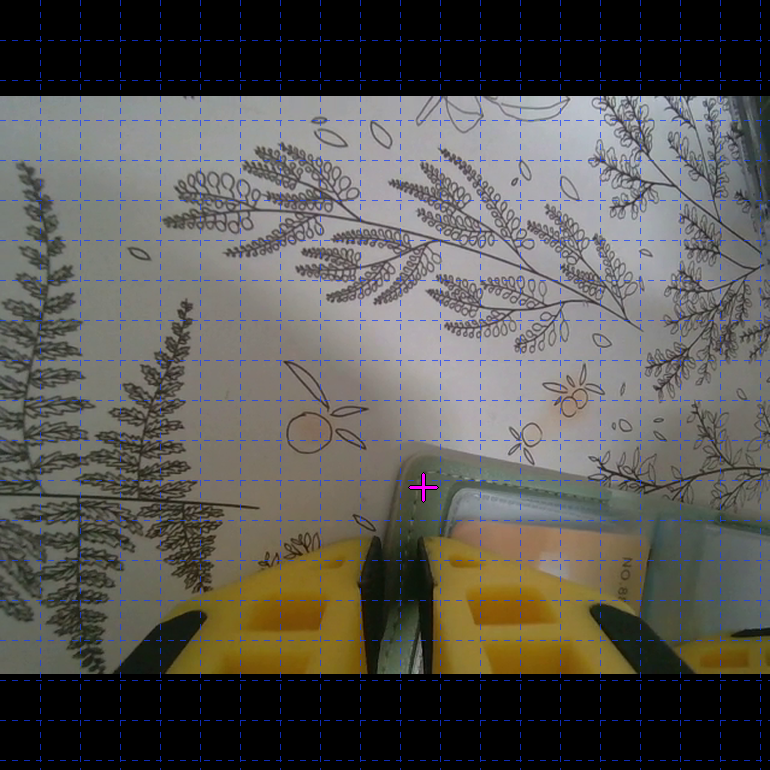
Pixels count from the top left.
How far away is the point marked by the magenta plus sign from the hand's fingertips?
15 mm
